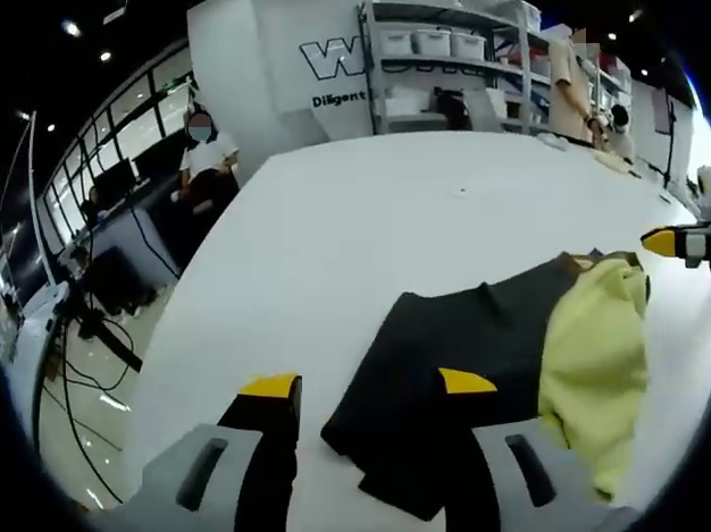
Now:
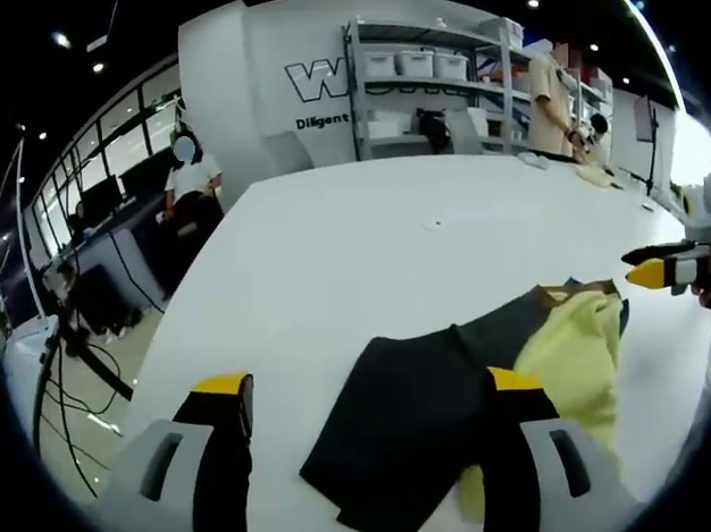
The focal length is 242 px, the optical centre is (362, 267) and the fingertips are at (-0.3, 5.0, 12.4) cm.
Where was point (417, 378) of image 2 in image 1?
[449, 334]
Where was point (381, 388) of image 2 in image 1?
[412, 343]
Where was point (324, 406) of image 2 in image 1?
[353, 359]
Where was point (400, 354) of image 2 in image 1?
[430, 310]
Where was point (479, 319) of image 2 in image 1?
[509, 279]
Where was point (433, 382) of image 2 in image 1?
[465, 339]
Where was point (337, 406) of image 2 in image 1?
[367, 359]
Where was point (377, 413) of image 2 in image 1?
[409, 369]
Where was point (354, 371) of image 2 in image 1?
[385, 324]
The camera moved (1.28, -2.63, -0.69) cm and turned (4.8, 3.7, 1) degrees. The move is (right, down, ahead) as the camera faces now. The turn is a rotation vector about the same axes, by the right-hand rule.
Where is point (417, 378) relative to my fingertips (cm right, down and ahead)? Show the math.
Match in image 1: (449, 334)
Lens distortion: too large to triangulate
Estimated depth ≈ 18.8 cm
Right of the camera ≈ 4.7 cm
Down from the camera ≈ 9.5 cm
From the fingertips = (right, down, depth) - fingertips = (4.7, 9.5, 18.8) - (-0.3, 5.0, 12.4) = (5.0, 4.5, 6.4) cm
If I closed now, would that point be between the fingertips? no
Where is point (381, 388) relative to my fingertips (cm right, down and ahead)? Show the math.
Match in image 1: (412, 343)
Lens distortion: too large to triangulate
Estimated depth ≈ 18.3 cm
Right of the camera ≈ 1.5 cm
Down from the camera ≈ 10.1 cm
From the fingertips = (right, down, depth) - fingertips = (1.5, 10.1, 18.3) - (-0.3, 5.0, 12.4) = (1.8, 5.1, 5.9) cm
If I closed now, would that point be between the fingertips? no
